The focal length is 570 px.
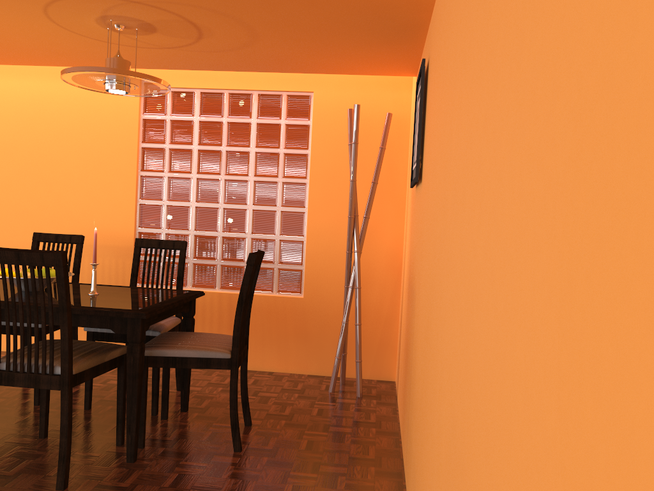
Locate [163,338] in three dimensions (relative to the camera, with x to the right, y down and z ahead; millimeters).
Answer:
(-686, 391, 2381)

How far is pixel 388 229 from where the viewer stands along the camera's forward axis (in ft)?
11.1

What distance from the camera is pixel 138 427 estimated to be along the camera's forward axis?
84.2 inches

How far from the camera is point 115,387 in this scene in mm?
3019

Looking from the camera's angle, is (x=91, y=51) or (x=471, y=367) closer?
(x=471, y=367)

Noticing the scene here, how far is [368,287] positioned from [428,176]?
66.0 inches

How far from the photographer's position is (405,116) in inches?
132

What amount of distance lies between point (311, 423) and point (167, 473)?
2.54 ft

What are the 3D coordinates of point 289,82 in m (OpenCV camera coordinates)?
(-0.23, -0.98, 3.42)

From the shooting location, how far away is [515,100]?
654 mm

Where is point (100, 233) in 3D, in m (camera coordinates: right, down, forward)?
(-1.42, -0.07, 3.56)

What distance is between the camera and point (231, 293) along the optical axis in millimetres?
3499

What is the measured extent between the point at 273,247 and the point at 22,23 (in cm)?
173

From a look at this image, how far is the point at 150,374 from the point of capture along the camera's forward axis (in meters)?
3.29

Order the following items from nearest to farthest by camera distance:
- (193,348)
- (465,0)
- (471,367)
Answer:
1. (471,367)
2. (465,0)
3. (193,348)

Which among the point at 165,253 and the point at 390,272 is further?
the point at 390,272

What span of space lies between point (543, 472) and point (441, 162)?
3.45 feet

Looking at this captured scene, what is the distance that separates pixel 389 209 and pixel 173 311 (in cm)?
148

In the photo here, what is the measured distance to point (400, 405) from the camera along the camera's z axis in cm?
270

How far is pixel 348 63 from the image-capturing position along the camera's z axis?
109 inches

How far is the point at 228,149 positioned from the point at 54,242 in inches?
44.1

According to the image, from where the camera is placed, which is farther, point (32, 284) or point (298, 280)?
point (298, 280)

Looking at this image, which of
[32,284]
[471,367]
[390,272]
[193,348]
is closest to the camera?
[471,367]
